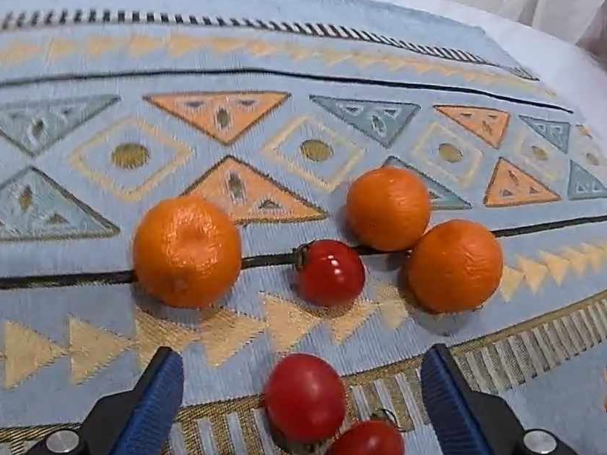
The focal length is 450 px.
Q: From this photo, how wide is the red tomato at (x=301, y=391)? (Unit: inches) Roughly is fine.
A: Around 1in across.
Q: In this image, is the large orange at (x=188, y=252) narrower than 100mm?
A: Yes
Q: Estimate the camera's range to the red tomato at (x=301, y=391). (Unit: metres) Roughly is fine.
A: I'd estimate 0.15m.
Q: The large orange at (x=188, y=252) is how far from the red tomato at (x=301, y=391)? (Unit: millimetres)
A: I get 62mm.
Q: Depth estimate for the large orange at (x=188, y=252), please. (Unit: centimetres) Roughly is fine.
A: Somewhere near 16cm.
